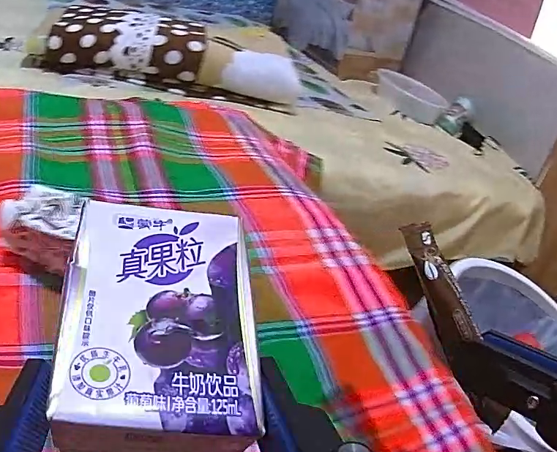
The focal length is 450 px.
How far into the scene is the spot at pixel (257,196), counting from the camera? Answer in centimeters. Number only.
37.6
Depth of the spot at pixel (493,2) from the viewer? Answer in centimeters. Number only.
120.6
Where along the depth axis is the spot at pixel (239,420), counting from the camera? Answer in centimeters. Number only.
9.5
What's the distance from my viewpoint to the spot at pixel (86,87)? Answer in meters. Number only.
0.673
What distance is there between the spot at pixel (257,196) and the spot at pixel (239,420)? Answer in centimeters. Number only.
28.9
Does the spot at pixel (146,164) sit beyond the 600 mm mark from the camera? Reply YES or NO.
NO
